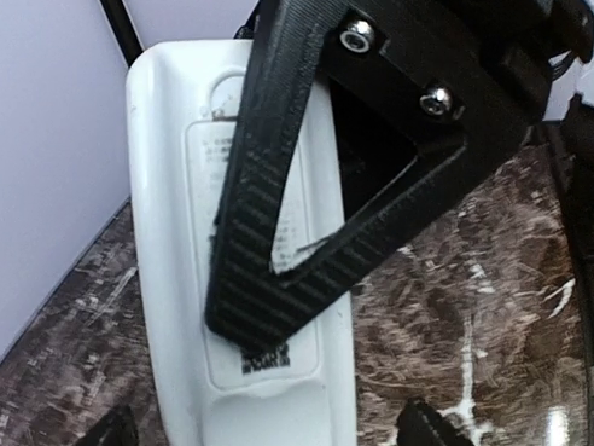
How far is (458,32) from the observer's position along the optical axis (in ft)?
0.258

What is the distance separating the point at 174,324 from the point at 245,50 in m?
0.060

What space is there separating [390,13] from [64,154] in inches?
27.50

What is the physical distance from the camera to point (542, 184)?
19.44 inches

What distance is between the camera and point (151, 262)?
0.081 m

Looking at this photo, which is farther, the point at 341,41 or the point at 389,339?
the point at 389,339

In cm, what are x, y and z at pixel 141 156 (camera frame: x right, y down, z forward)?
(-3.2, -1.4, 8.0)

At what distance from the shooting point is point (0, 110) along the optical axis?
1.653 ft

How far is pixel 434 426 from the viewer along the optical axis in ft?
0.268

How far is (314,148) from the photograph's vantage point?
0.287ft

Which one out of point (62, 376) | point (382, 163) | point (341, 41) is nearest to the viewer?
point (341, 41)

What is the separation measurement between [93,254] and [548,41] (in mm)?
685

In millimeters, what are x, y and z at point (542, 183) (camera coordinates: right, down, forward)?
(335, -50, 496)

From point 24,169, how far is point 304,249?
643 millimetres

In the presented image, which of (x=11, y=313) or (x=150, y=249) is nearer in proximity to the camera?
(x=150, y=249)

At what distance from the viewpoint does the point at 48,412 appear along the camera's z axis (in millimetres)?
398

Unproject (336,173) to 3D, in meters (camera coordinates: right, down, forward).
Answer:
(0.009, -0.011, 0.090)

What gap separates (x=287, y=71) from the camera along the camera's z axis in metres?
0.074

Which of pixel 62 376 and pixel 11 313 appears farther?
pixel 11 313

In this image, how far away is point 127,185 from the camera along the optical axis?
774 millimetres

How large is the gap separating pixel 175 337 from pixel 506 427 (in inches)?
12.93

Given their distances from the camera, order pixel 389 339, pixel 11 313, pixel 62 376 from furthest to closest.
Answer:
pixel 11 313, pixel 62 376, pixel 389 339

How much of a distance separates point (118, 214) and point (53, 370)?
33.2 cm
